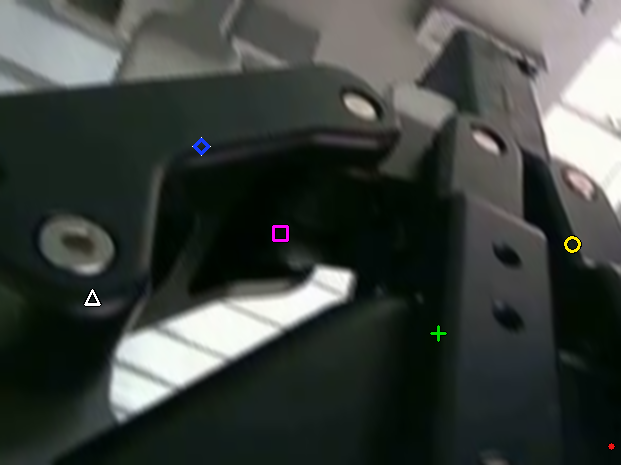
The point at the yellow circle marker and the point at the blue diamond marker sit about 4.9cm from each other.
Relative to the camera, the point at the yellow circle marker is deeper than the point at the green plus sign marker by 2.9cm.
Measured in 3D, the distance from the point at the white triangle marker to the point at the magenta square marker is 4.0cm.
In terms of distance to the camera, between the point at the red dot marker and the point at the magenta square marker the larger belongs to the point at the magenta square marker.
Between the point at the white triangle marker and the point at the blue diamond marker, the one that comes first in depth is the point at the white triangle marker.
